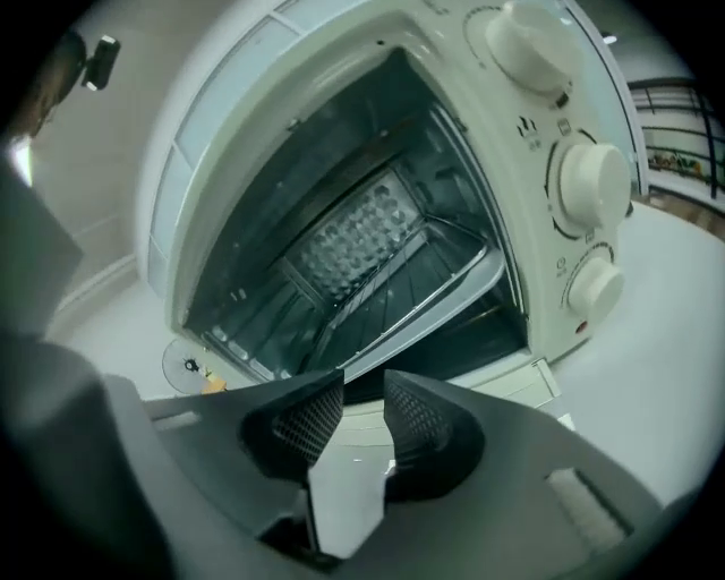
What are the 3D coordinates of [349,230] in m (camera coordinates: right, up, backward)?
(-0.029, 0.106, -0.307)

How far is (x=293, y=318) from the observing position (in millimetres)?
320

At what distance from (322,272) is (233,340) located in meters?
0.212

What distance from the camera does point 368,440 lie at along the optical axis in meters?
0.146

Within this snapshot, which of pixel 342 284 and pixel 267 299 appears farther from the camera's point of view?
pixel 342 284

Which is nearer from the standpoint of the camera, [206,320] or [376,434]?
[376,434]

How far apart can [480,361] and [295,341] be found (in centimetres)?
29.0

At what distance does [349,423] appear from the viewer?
0.562 ft

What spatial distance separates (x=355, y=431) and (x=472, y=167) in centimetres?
25.0

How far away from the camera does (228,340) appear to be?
0.649 ft

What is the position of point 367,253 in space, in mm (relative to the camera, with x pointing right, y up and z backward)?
(5, 67, -327)

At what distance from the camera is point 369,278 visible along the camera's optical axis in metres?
0.349

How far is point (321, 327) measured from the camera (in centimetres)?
36.8

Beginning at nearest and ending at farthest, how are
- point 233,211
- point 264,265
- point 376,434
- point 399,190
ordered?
point 233,211
point 376,434
point 399,190
point 264,265

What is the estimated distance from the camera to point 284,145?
0.063 meters

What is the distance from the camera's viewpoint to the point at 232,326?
21.2 cm

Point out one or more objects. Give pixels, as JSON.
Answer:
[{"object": "open toaster oven", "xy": [531, 221]}, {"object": "baking tray", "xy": [459, 297]}, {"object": "knobs", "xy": [590, 187]}]

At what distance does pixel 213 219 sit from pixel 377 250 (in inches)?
10.73
